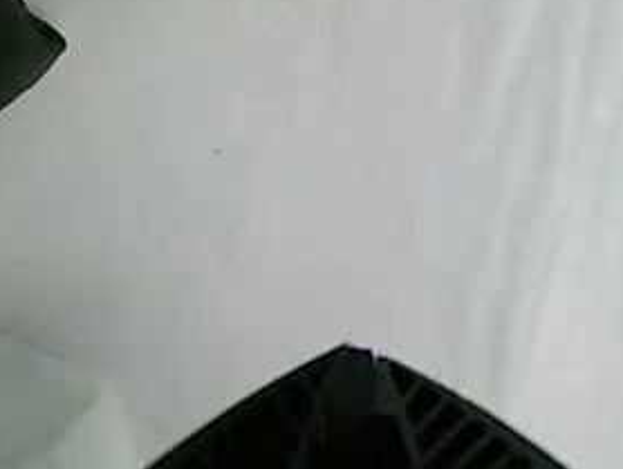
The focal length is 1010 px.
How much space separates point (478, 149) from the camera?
0.201 metres

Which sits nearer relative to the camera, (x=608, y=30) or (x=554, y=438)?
(x=608, y=30)

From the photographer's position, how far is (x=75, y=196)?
0.704ft

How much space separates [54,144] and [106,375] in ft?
0.175

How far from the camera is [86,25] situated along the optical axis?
20.0 centimetres

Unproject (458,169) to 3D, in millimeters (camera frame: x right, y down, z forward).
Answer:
(30, -13, 203)

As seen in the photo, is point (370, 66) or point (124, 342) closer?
point (370, 66)

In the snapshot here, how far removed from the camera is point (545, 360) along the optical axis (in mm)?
217

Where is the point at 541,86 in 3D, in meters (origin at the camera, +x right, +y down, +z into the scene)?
(0.045, -0.029, 0.195)

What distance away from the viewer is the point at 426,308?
0.708ft

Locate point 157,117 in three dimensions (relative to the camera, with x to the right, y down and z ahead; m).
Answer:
(-0.030, -0.023, 0.206)

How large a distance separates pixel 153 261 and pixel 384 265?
4.9 centimetres

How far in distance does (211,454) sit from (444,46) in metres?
0.109

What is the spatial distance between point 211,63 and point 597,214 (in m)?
0.083

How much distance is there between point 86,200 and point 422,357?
0.078 metres

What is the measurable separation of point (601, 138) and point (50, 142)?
4.35 inches

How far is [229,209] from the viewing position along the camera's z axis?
212 mm

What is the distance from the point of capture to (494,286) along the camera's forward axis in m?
0.212

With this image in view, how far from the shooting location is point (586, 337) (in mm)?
214

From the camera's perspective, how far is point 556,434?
0.224m

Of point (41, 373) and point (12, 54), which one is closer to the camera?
point (12, 54)
